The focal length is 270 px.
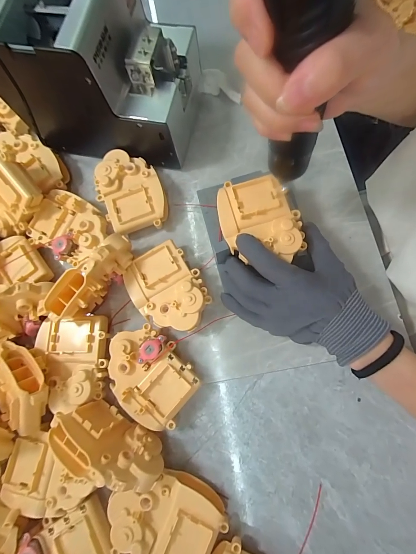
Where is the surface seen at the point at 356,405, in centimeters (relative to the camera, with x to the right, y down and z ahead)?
(14.8, 12.9, 27.2)

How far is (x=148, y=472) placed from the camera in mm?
231

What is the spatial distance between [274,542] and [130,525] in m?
0.135

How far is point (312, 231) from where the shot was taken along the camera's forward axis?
0.267 meters

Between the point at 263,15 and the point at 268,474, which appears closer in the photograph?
the point at 263,15

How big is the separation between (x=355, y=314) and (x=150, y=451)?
0.222m

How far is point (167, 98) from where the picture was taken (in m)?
0.279

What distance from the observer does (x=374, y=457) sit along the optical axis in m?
0.262

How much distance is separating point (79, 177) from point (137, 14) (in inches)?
7.50

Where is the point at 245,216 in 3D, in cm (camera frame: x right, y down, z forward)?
(3.7, -5.9, 26.6)

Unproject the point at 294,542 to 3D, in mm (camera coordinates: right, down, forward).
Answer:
(81, 248, 254)

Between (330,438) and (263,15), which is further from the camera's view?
(330,438)

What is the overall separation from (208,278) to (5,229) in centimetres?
24.5

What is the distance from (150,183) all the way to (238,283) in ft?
0.518

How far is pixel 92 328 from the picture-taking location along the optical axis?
28.9cm

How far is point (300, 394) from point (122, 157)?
1.085 feet

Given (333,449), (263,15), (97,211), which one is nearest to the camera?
(263,15)

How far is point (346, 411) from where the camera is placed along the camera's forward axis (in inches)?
10.66

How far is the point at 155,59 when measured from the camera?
0.265 m

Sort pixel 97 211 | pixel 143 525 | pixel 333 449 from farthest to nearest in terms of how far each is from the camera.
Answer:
pixel 97 211 > pixel 333 449 > pixel 143 525

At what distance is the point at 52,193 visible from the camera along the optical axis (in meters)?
0.327

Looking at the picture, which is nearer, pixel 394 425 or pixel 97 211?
pixel 394 425

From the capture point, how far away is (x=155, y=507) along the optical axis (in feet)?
0.805
